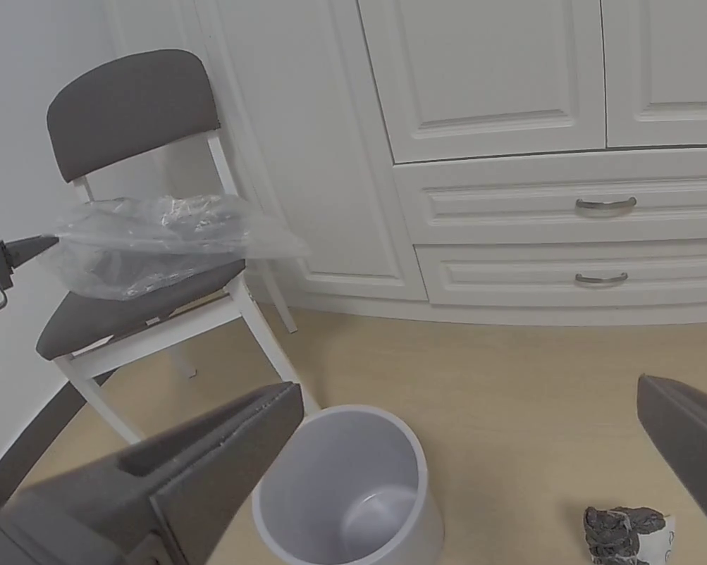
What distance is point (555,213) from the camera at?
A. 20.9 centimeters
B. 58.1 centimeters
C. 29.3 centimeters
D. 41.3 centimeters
B
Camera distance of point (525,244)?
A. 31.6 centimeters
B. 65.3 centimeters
B
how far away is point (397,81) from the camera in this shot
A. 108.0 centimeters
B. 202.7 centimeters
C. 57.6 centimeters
C
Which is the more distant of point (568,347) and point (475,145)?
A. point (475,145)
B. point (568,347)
B
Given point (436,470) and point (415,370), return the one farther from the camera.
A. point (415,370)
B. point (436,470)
A
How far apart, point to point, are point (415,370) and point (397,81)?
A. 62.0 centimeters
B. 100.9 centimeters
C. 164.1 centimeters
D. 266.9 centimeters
A
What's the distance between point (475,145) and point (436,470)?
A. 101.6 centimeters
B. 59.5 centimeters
B
